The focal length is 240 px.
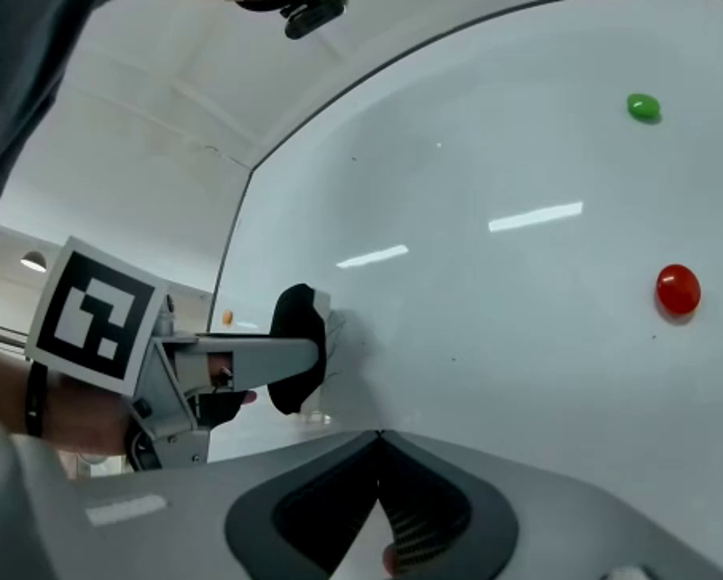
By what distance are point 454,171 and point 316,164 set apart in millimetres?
258

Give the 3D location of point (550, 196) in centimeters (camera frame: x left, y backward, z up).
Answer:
(-13.4, -14.0, 7.1)

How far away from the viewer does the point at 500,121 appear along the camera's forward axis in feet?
0.602

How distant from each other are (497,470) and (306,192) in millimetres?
397

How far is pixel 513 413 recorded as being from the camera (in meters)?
0.118

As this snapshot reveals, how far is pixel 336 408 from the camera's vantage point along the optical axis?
0.204 m

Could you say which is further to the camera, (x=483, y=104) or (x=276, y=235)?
(x=276, y=235)

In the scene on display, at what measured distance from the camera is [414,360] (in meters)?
0.171

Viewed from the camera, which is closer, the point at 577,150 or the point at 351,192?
the point at 577,150

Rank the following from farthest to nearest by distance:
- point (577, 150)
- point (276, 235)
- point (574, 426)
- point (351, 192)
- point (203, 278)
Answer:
point (203, 278) > point (276, 235) > point (351, 192) > point (577, 150) > point (574, 426)

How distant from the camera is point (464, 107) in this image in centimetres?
21.7

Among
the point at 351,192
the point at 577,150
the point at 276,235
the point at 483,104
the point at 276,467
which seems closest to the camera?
the point at 276,467

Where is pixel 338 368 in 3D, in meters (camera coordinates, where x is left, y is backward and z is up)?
(0.022, -0.216, -0.073)

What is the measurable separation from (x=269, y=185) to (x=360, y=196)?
0.318m

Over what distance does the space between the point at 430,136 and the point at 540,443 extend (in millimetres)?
290

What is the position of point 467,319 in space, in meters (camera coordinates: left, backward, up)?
(-0.073, -0.156, -0.020)

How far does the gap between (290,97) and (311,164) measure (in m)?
2.575

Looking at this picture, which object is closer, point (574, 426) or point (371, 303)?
point (574, 426)

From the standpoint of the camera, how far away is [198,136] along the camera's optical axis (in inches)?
97.32

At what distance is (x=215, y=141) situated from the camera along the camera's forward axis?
2.568 m

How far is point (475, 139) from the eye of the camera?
19.6cm

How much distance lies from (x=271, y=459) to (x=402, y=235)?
0.195m

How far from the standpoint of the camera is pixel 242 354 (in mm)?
146
